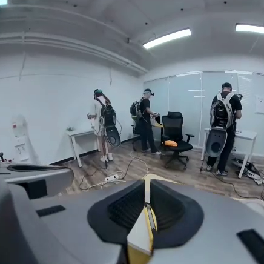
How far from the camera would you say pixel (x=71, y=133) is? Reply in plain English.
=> The depth is 1.80 meters.
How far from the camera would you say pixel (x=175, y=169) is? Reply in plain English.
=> The depth is 1.47 meters.
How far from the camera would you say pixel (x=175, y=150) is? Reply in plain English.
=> The depth is 1.41 meters.
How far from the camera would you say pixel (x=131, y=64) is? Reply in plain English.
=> The depth is 2.51 meters.
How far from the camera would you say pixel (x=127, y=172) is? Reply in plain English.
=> The depth is 1.54 meters.
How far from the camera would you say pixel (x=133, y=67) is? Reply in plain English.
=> The depth is 2.71 meters.
